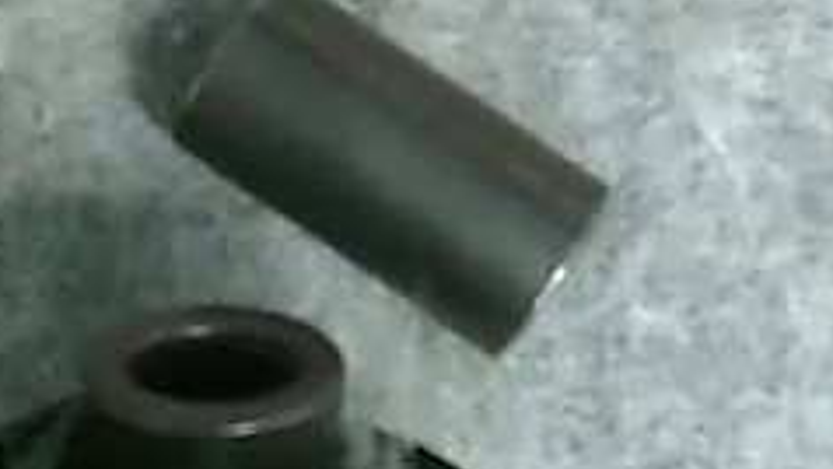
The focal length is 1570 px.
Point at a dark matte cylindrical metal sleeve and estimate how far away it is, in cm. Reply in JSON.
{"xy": [421, 183], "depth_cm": 12.5}
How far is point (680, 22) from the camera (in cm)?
14.4
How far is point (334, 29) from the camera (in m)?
0.130
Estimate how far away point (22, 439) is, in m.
0.118
